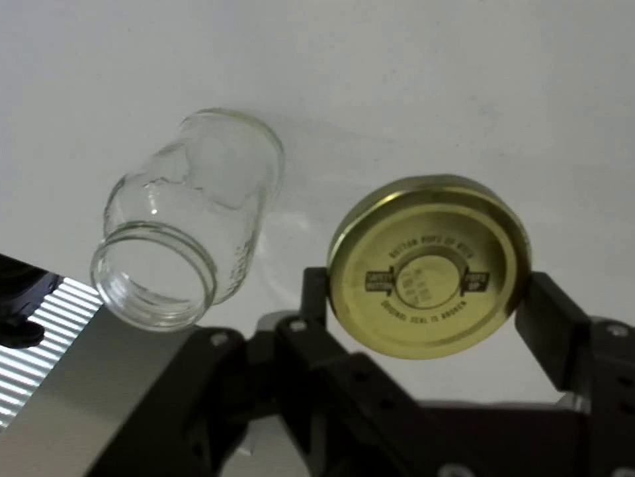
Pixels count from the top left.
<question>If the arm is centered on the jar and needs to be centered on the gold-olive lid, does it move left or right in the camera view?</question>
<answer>Right</answer>
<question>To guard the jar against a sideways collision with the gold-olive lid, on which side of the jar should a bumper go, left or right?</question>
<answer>Right</answer>
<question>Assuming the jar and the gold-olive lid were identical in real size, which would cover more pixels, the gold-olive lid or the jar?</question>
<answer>The gold-olive lid</answer>
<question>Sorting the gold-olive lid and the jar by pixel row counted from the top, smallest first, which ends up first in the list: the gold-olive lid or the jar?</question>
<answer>The jar</answer>
